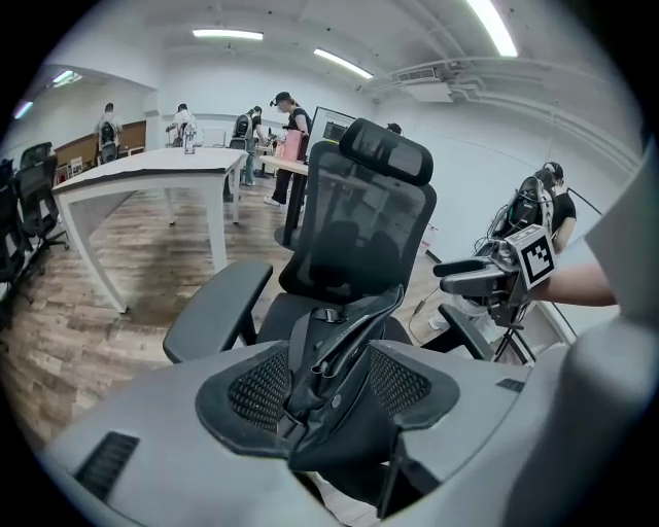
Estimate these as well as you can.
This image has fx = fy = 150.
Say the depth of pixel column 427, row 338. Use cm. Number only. 109.6
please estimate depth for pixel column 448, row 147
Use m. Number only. 2.066
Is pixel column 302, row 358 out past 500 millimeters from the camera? Nope
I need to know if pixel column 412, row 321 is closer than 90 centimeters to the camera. Nope
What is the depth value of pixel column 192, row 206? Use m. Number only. 1.570
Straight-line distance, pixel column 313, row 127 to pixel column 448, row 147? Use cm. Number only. 272.4
